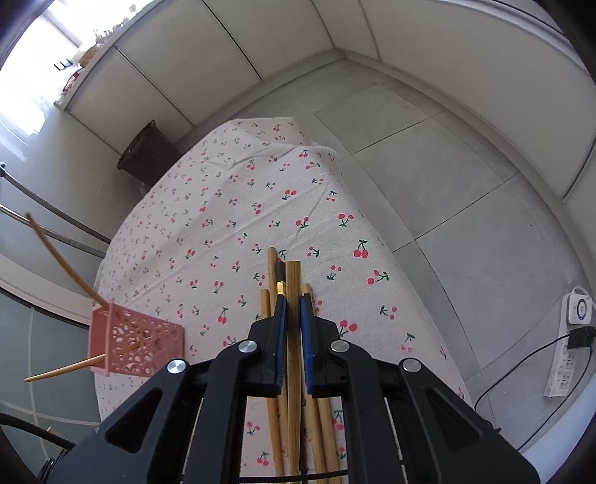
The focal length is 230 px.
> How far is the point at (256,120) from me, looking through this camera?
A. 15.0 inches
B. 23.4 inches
A. 15.0 inches
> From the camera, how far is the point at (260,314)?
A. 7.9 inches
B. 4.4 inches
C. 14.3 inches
A. 7.9 inches
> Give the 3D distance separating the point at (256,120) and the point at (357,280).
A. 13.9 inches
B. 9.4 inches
A. 13.9 inches
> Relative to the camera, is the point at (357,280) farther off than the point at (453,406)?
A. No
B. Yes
B. Yes
